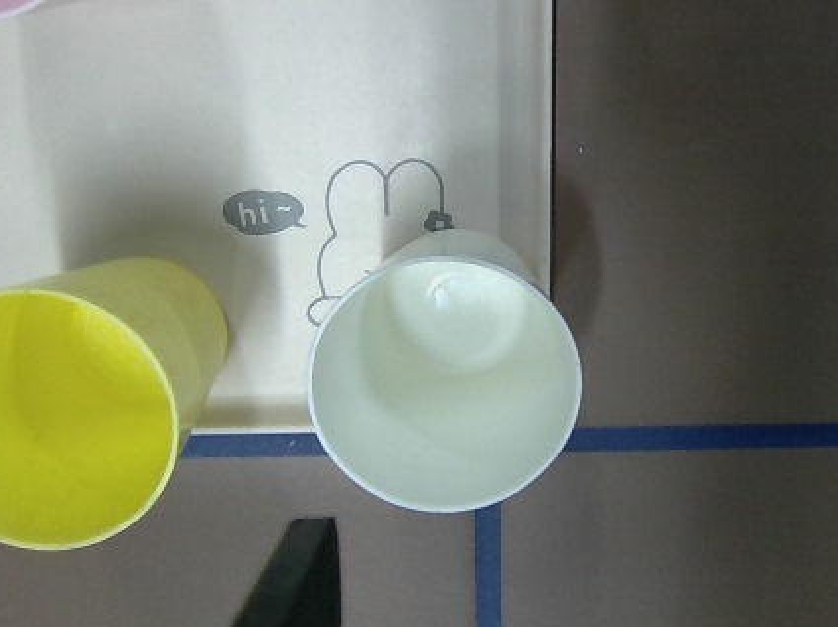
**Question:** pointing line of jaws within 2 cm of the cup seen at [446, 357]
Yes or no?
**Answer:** no

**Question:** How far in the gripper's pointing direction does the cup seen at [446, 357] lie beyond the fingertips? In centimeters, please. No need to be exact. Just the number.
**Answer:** 15

